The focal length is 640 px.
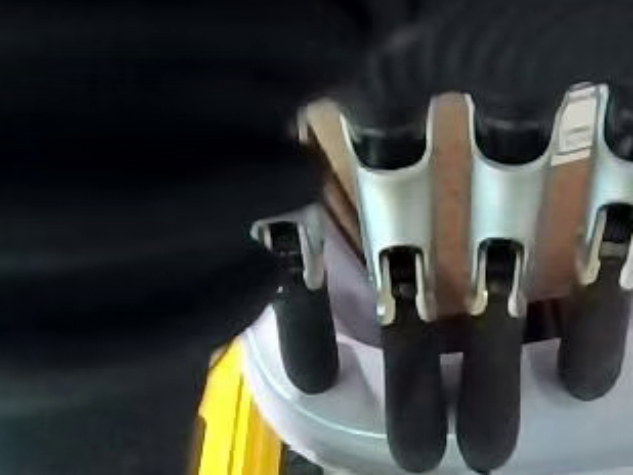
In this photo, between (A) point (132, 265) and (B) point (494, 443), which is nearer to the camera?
(A) point (132, 265)

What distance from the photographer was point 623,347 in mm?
138

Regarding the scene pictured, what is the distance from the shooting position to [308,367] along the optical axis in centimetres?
16.1

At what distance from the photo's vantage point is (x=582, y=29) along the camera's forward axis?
8.0 cm

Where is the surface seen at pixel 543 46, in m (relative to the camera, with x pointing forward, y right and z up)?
(0.082, 0.028, 0.023)

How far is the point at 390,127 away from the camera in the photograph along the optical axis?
4.09 inches

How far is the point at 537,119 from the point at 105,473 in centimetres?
8.3

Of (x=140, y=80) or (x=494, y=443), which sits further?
(x=494, y=443)

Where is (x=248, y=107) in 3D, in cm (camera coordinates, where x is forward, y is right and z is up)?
(6.5, -0.6, 1.2)

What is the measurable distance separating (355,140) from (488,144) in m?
0.025

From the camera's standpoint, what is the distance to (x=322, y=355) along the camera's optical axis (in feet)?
0.527

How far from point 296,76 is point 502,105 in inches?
1.68

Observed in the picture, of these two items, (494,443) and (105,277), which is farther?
(494,443)

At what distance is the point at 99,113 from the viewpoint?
5.8cm

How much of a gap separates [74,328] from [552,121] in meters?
0.084

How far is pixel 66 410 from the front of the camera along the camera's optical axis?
0.205 feet

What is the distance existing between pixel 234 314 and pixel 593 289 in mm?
88

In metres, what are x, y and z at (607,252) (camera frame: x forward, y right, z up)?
(0.121, 0.056, -0.002)

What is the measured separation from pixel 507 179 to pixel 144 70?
3.43 inches

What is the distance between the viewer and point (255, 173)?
67mm

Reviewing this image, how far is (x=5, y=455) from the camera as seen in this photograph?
6.3 centimetres
